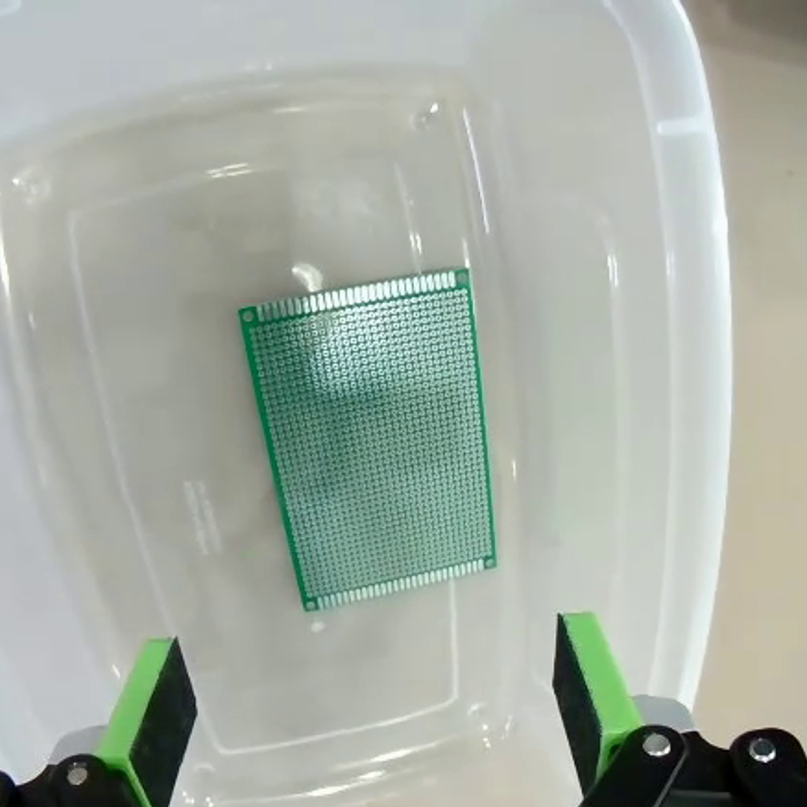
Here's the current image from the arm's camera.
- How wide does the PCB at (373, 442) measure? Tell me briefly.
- Approximately 80 mm.
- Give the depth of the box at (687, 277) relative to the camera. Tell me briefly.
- 140 mm or so.
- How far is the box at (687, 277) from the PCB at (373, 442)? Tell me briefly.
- Approximately 129 mm.
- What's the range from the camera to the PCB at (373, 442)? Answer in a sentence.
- I'd say 242 mm.
